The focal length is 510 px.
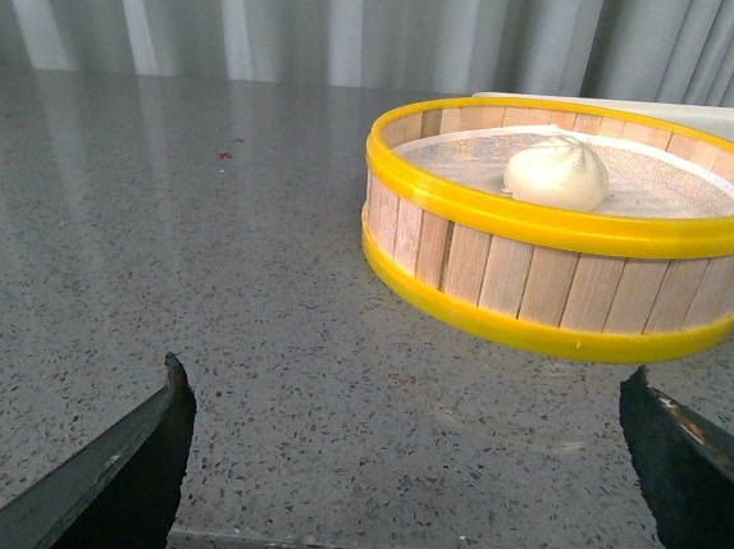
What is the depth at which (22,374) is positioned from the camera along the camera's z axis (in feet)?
0.65

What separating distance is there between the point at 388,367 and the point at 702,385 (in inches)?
5.19

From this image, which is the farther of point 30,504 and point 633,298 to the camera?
point 633,298

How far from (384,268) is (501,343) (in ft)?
0.23

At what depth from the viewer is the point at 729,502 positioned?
0.07 meters

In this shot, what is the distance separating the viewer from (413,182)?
22.9 centimetres

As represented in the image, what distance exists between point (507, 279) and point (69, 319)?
19.8cm

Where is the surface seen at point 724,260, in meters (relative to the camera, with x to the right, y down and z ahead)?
(0.144, -0.006, 0.207)

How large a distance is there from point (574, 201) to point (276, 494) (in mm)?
218

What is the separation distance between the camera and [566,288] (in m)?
0.21

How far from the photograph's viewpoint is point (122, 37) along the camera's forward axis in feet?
2.39

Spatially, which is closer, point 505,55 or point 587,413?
point 587,413

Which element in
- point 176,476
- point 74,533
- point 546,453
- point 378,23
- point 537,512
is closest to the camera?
point 74,533

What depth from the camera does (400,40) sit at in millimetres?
726

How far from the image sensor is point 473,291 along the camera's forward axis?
0.744 feet

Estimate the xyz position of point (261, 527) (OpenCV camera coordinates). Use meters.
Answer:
(-0.031, 0.076, 0.149)

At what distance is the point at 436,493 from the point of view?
16.2 centimetres

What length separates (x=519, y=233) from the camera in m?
0.20

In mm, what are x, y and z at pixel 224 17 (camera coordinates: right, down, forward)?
(-194, -350, 697)

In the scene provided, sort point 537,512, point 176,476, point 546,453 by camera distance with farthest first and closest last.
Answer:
point 546,453 → point 537,512 → point 176,476

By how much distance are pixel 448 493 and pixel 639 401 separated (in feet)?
0.28

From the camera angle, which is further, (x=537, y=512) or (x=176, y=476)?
(x=537, y=512)

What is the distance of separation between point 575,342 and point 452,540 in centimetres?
10.8
